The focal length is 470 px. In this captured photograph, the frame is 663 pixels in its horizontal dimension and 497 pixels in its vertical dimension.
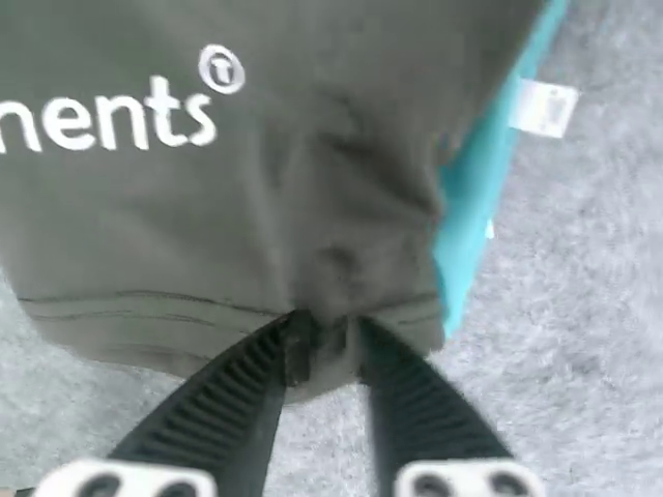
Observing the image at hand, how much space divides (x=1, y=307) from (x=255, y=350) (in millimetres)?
169

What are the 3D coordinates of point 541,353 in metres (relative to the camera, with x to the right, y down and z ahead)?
(0.095, 0.050, 0.223)

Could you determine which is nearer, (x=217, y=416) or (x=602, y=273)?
(x=217, y=416)

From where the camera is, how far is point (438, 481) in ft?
0.244

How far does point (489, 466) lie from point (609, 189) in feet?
0.507

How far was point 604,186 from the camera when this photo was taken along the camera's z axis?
0.191 m

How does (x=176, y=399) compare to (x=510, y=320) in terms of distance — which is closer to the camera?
(x=176, y=399)

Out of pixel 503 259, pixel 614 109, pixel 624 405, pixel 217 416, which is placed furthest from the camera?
pixel 624 405

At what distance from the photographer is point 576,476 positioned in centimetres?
25.3

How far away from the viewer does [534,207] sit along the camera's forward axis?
0.640 ft

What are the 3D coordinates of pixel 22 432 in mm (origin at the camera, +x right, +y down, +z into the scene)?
(-167, 96, 243)

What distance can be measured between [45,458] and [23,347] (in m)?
0.072

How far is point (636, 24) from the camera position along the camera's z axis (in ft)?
0.549

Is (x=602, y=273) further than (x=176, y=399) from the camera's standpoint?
Yes

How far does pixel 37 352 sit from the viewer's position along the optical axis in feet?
0.734

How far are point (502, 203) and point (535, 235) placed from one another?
0.021 meters

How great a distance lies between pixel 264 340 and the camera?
0.117m

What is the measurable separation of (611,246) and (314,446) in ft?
0.562

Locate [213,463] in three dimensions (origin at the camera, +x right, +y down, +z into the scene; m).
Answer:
(-0.022, 0.037, 0.082)

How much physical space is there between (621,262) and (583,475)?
127 mm

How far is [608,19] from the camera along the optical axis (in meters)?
0.167

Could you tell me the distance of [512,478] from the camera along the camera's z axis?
0.244 ft

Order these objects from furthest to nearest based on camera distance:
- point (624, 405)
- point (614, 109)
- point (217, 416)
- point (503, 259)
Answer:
point (624, 405) → point (503, 259) → point (614, 109) → point (217, 416)
